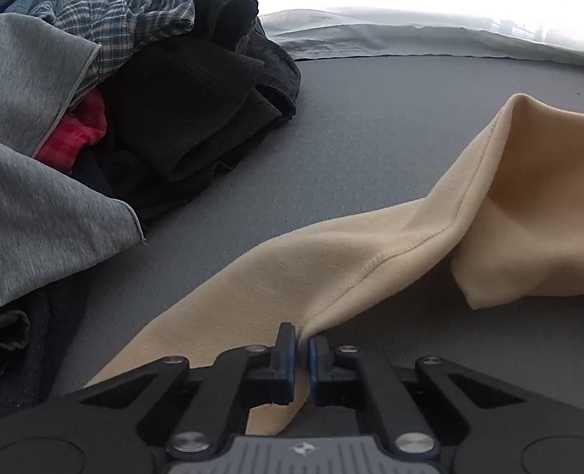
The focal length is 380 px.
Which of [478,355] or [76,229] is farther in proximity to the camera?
[76,229]

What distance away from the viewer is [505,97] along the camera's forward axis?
0.29m

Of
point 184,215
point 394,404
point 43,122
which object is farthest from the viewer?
point 184,215

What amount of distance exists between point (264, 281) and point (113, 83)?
19.0 cm

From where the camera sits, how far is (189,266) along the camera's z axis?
0.22 metres

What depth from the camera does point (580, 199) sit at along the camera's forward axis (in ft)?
0.42

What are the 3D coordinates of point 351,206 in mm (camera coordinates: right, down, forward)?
(36, -19, 228)

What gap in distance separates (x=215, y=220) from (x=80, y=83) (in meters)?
0.13

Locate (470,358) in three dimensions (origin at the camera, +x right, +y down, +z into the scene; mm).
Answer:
(79, 54, 149)

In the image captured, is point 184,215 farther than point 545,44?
No

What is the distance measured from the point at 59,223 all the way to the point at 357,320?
16.6 cm

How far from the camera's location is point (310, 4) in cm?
38.8

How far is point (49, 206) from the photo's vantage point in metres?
0.17

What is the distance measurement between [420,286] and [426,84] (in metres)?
0.22

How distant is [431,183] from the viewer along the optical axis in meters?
0.23

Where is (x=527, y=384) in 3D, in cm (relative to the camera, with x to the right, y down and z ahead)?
(10.2, 6.4, 13.4)

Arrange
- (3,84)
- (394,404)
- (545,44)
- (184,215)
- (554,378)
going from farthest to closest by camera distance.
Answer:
(545,44), (184,215), (3,84), (554,378), (394,404)

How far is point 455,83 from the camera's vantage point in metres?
0.31

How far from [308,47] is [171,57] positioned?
21.7 centimetres

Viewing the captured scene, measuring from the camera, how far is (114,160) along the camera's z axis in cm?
23.5

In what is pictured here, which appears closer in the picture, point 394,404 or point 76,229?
point 394,404

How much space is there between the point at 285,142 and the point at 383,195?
0.325ft

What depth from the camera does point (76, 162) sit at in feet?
0.71
